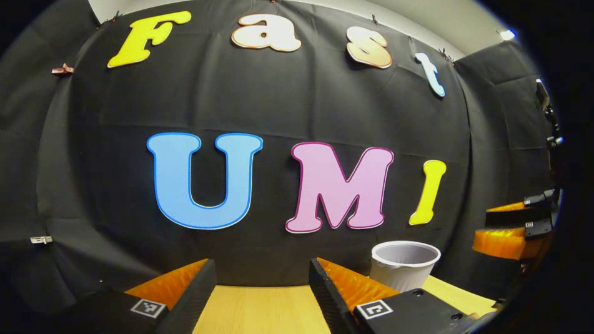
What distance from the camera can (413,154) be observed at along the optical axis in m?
0.69

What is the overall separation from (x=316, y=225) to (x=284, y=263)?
18.5cm

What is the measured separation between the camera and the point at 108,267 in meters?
0.37

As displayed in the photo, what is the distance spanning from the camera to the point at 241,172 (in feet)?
1.71

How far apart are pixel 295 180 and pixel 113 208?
58.8cm

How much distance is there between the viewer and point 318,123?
1.877ft

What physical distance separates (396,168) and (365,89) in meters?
0.33

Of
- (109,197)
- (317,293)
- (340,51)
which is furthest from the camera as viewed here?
(340,51)

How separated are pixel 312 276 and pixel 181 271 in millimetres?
91

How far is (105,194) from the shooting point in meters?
0.40

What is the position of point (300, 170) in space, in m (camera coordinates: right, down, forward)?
(0.009, 0.010, 0.573)

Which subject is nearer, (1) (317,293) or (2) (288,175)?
(1) (317,293)

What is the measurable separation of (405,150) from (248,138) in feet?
1.84

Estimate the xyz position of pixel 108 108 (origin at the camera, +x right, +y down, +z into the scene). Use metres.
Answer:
(-0.563, -0.217, 0.382)

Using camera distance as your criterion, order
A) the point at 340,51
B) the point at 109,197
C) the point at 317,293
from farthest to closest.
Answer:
the point at 340,51, the point at 109,197, the point at 317,293

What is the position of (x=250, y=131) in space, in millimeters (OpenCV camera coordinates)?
(-124, -110, 519)

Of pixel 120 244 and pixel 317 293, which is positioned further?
pixel 120 244

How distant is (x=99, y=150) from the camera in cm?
38.2

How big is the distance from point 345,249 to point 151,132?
763 millimetres

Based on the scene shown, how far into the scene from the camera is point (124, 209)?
16.87 inches

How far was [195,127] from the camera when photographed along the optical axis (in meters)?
0.47

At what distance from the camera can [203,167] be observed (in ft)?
1.61

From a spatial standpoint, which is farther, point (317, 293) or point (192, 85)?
point (192, 85)
